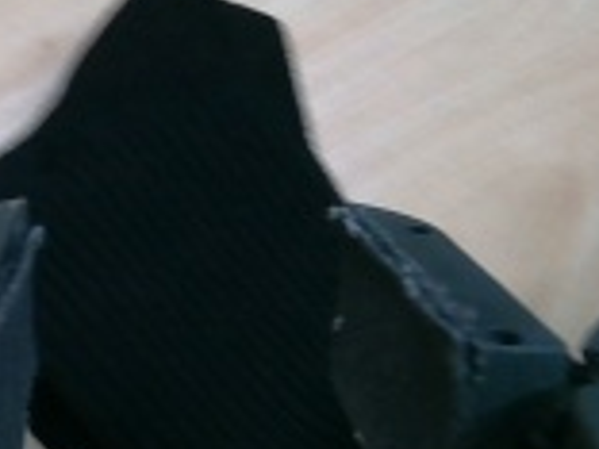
Please compute the straight-line distance between the spot at 408,170 and the cloth at 182,147.
1. 65 millimetres
2. 478 millimetres
3. 126 millimetres
4. 246 millimetres
1
Please compute the straight-line distance between the spot at 167,293 and the spot at 155,427.
1. 49 millimetres
2. 26 millimetres
2
Please compute the straight-line distance between the spot at 143,239 and the spot at 516,51.
1. 147 millimetres
2. 78 millimetres
1
Please compute the straight-line distance between the spot at 74,170 and the spot at 128,70.
1. 36 millimetres
2. 6 millimetres
3. 20 millimetres
4. 11 millimetres
1
How far does the camera sit from the cloth at 182,147?
1. 389 millimetres
2. 181 millimetres
2
